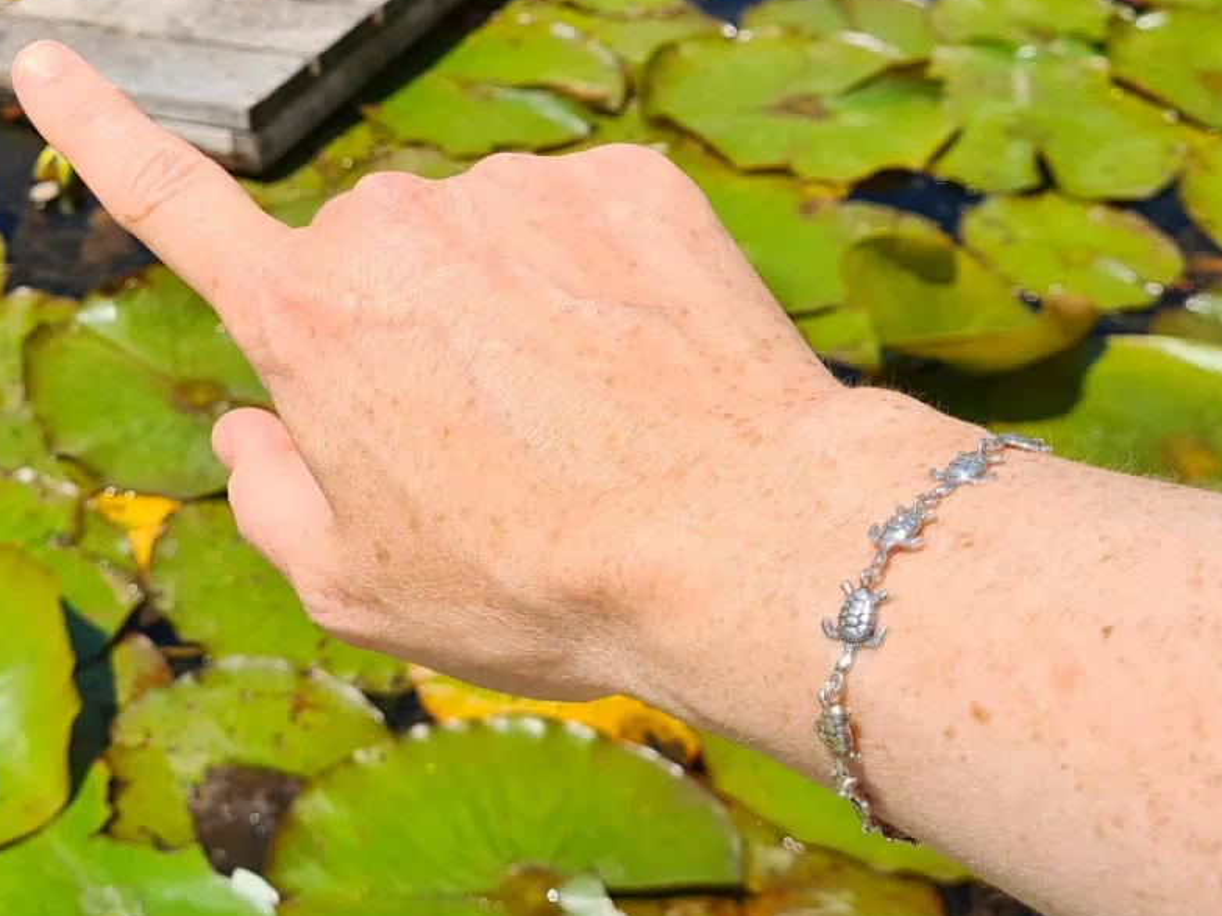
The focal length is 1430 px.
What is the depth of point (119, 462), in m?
0.838
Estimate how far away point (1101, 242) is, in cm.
102.3
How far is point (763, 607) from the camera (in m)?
0.441
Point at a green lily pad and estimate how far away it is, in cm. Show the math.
Location: (492, 832)
Edges: (272, 857), (726, 812)
Size in pixels = √((726 - 272)² + (857 - 812)²) = 456 px
Actual size ≈ 21.5 cm
Distance from the camera = focal length · actual size / size in pixels = 1430 · 21.5 / 456 = 67.4 cm
